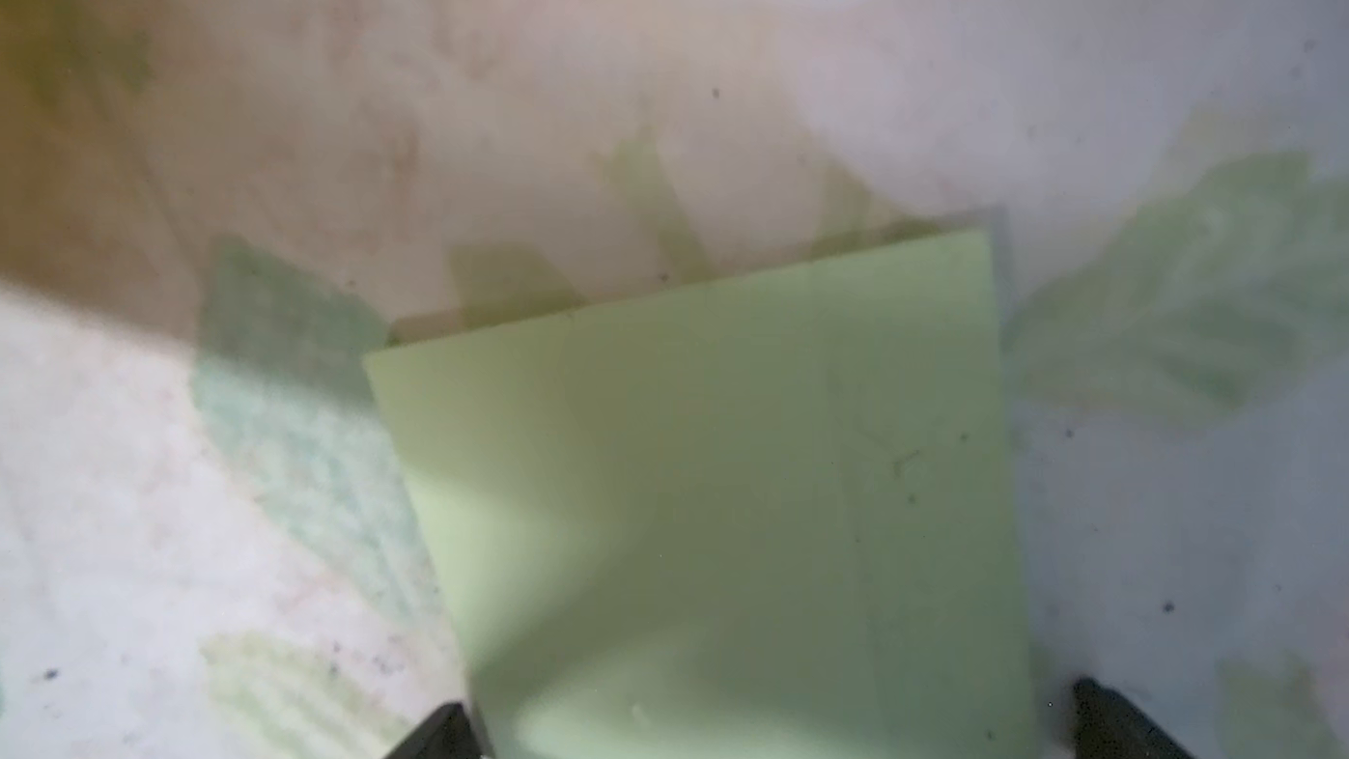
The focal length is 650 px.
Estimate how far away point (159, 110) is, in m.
0.079
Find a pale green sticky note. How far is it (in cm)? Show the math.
Position in the image: (727, 534)
Endpoints: (452, 623), (1013, 509)
Apparent size = sqrt((1013 - 452)**2 + (623 - 509)**2) = 572 px
Real size ~ 8.0 cm
Depth = focal length * real size / apparent size = 650 * 8.0 / 572 = 9.1 cm
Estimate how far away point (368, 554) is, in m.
0.092
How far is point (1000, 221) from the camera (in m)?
0.079
